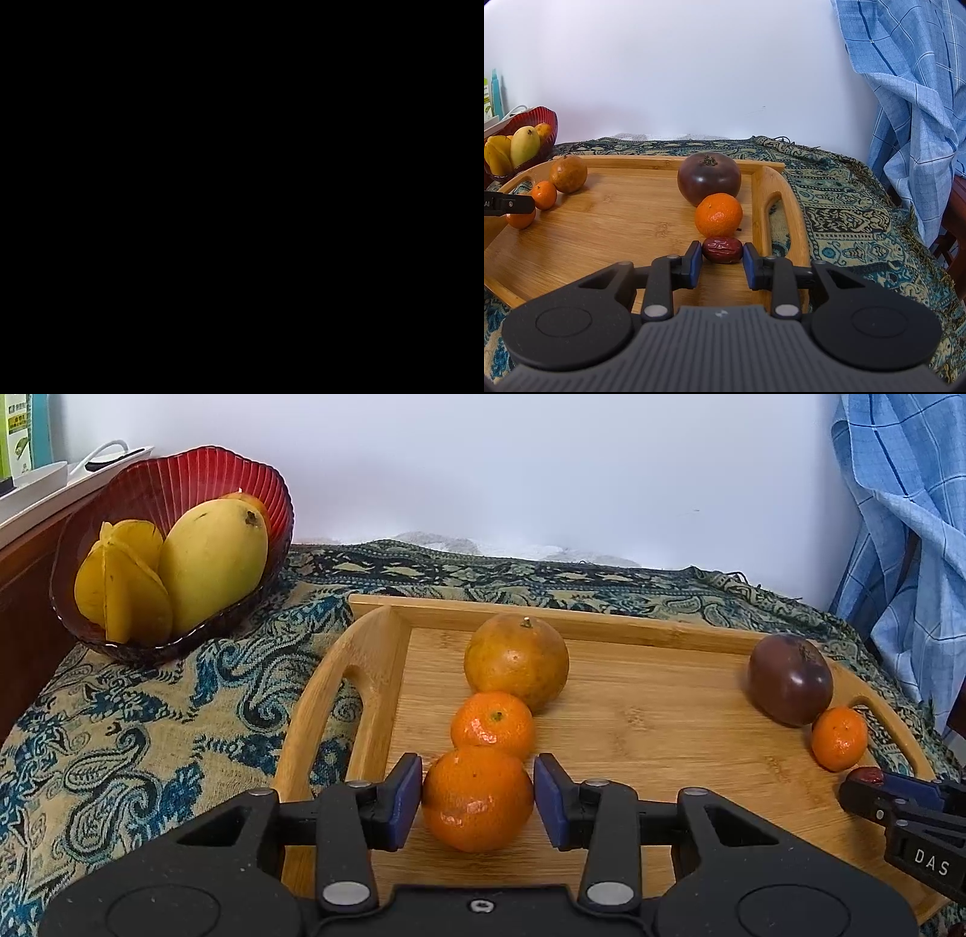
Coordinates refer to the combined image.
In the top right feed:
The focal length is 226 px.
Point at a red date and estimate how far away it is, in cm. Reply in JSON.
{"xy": [723, 249], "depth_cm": 15.2}
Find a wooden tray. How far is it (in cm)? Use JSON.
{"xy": [611, 217], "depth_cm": 21.0}
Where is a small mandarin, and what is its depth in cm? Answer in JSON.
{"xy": [545, 194], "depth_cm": 20.2}
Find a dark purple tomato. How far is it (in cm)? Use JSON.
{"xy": [709, 178], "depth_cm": 20.8}
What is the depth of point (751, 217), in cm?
21.8
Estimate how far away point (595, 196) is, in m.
0.24
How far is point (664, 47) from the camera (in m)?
0.43
